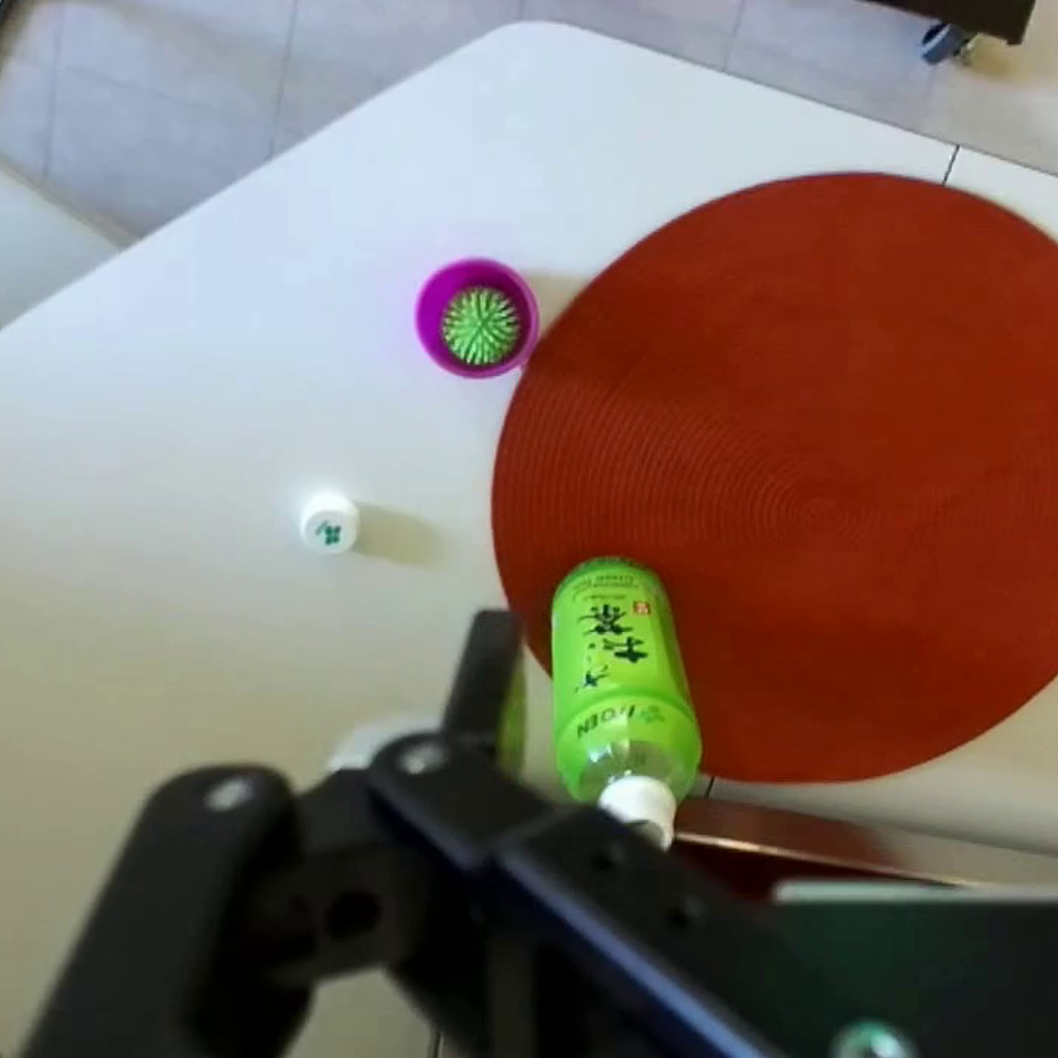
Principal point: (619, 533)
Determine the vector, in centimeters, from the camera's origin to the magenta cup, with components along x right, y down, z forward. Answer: (-8.9, -10.3, 52.3)
